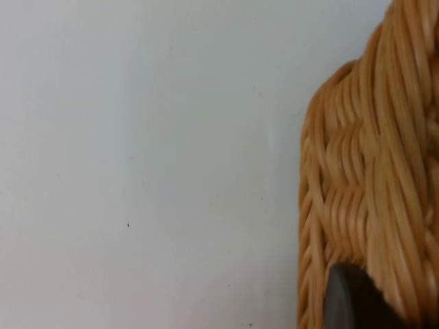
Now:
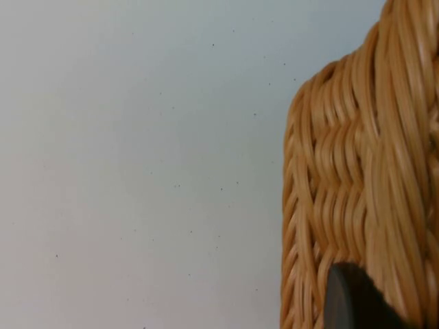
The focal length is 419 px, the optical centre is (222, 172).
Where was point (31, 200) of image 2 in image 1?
[82, 141]
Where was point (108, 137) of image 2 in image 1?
[191, 41]
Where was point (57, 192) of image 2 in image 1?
[121, 129]
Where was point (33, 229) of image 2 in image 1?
[89, 185]
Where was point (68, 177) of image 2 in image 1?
[135, 105]
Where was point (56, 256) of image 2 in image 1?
[125, 225]
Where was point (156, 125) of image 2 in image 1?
[259, 22]
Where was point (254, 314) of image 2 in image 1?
hidden
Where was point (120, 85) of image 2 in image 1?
out of view
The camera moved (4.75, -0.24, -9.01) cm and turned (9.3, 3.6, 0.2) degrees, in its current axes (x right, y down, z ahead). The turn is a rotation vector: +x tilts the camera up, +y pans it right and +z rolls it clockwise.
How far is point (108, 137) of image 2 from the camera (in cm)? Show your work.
In image 1: (191, 41)
Lens distortion: small
With the camera's turn undone = (191, 41) rotated by (-9.3, -3.6, -0.2) degrees = (166, 112)
Parallax in x = 166 − 108 = 58 px
Pixels from centre = 166 − 222 = -56 px
Depth = (focal length × move right − pixels from centre × move ahead) / parallax = (419 × 4.75 − (-56) × (-9.01)) / 58 = (1990.25 − 504.56) / 58 = 1485.69 / 58 = 25.6 cm
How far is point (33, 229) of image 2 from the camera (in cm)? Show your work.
In image 1: (89, 185)
Lens distortion: small
With the camera's turn undone = (89, 185) rotated by (-9.3, -3.6, -0.2) degrees = (57, 256)
Parallax in y = 256 − 229 = 27 px
Pixels from centre = 256 − 172 = 84 px
Depth = (focal length × move down − pixels from centre × move ahead) / parallax = (419 × (-0.24) − 84 × (-9.01)) / 27 = (-100.56 − (-756.84)) / 27 = 656.28 / 27 = 24.3 cm
